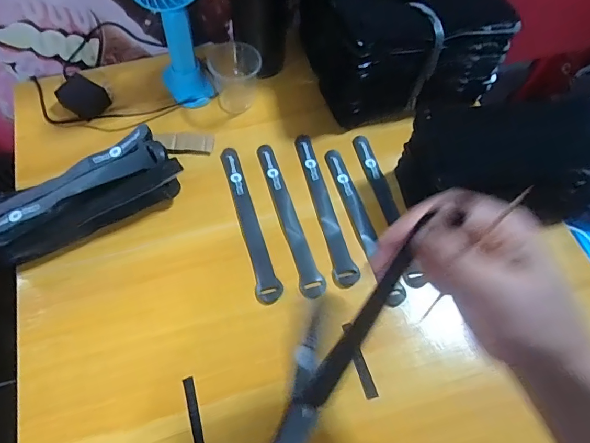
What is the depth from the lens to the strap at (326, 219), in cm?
47.5
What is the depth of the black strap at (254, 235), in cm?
46.7
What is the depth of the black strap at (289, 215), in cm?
46.8
